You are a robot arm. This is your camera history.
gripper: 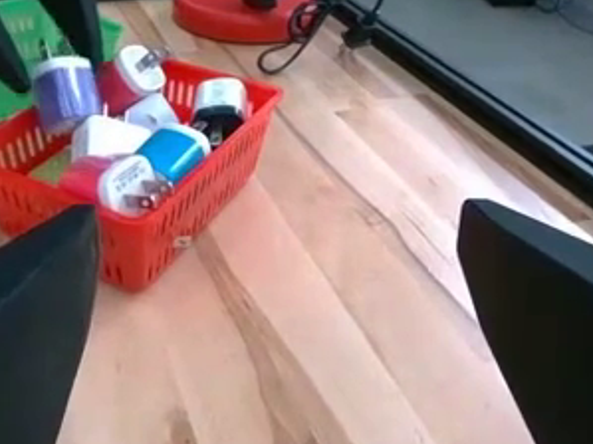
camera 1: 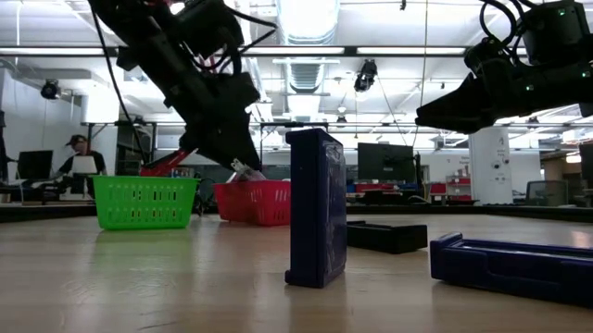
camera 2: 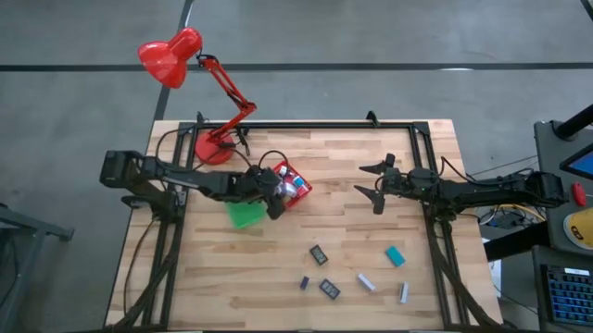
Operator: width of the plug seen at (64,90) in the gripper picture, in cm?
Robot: 3.6 cm.
